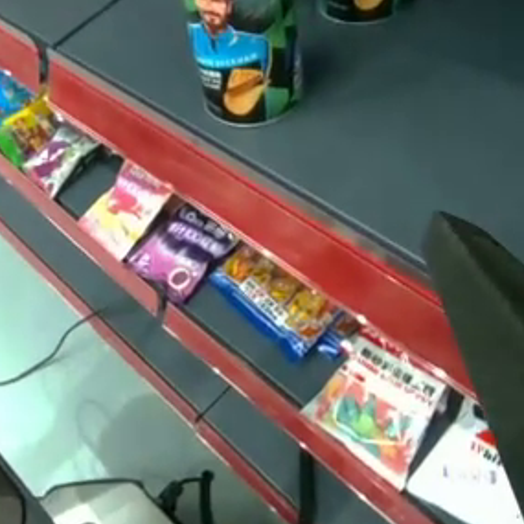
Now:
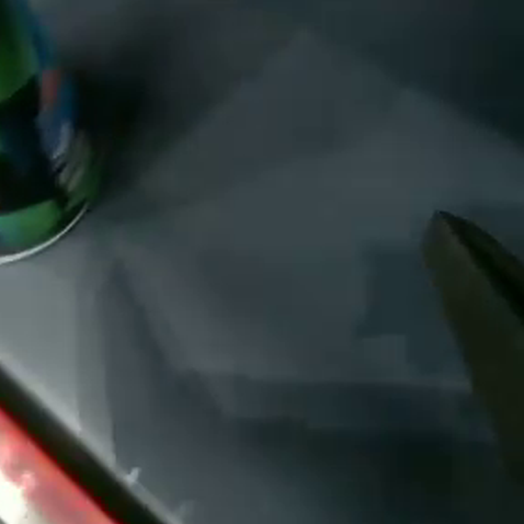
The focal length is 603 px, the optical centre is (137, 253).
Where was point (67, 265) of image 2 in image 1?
[287, 127]
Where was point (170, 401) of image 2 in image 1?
[339, 170]
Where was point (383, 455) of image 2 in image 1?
[438, 184]
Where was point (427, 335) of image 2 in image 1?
[458, 143]
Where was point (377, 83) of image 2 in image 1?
[434, 58]
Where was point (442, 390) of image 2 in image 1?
[465, 161]
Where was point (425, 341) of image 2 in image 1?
[457, 145]
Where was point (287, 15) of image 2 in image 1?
[391, 36]
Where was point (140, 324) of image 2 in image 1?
[324, 145]
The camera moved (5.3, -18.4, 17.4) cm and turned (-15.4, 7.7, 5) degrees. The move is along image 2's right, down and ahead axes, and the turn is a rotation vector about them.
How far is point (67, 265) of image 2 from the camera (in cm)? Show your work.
Same point in image 1: (287, 127)
Lens distortion: small
With the camera's turn undone = (287, 127) rotated by (15.4, -7.7, -5) degrees = (194, -62)
Parallax in y = -62 - 265 = -327 px
Pixels from centre = -62 - 253 = -315 px
Depth = (focal length * move down - pixels from centre * move ahead) / parallax = (603 * (-18.4) - (-315) * 17.4) / (-327) = (-11095.2 - (-5481)) / (-327) = -5614.2 / (-327) = 17.2 cm
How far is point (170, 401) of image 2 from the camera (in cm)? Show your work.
Same point in image 1: (339, 170)
Lens distortion: small
With the camera's turn undone = (339, 170) rotated by (15.4, -7.7, -5) degrees = (249, -15)
Parallax in y = -15 - 401 = -416 px
Pixels from centre = -15 - 253 = -268 px
Depth = (focal length * move down - pixels from centre * move ahead) / parallax = (603 * (-18.4) - (-268) * 17.4) / (-416) = (-11095.2 - (-4663.2)) / (-416) = -6432 / (-416) = 15.5 cm
